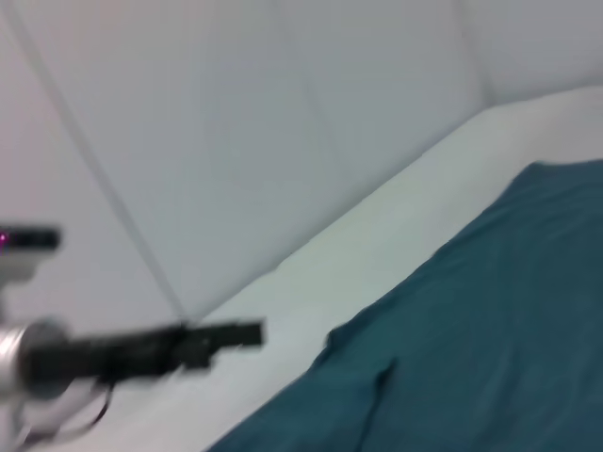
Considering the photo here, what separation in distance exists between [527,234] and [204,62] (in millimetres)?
543

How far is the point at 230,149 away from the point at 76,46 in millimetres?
263

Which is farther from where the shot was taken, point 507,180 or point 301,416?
point 507,180

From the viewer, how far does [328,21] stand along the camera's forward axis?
995 mm

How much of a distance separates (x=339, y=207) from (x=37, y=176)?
1.644ft

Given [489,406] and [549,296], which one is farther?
[549,296]

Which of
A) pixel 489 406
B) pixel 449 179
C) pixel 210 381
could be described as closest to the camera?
pixel 489 406

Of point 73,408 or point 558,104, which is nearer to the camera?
point 73,408

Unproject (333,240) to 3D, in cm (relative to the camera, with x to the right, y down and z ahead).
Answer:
(4.3, 2.0, 92.8)

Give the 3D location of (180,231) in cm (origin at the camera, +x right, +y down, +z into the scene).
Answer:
(-19.7, 0.4, 89.1)

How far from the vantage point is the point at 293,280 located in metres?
0.86

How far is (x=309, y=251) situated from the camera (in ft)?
3.08

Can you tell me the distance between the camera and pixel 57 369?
39.8 centimetres

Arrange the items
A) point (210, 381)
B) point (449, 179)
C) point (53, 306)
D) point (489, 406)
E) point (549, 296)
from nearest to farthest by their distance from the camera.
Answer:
point (489, 406), point (549, 296), point (210, 381), point (53, 306), point (449, 179)

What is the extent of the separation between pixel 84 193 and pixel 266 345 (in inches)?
13.62

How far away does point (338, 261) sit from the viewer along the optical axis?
0.84 meters

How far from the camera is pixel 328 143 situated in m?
1.02

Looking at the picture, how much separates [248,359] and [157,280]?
10.00 inches

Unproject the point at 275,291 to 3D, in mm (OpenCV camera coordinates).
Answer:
(-47, 94, 851)

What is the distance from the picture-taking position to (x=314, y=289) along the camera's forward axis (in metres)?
0.79

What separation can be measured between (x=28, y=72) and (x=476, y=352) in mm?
660

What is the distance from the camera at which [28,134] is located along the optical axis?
77.2 cm

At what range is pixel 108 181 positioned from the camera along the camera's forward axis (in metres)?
0.83
